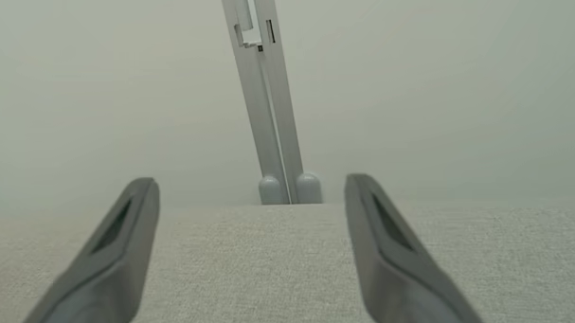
1. how far is it the surface at (2, 258) to the surface at (276, 249)
(in mm) No need to be exact. Digits only.
296
2. distance from camera to the surface at (2, 258) (mm)? No need to be exact. Digits only.
459
3. What's the spatial distance between the surface at (279, 35) and the surface at (344, 304) (mm)? No need to be exact. Digits only.
485
4. What is the depth value of the surface at (257, 188) (mm)? No need to be exact. Digits only.
838
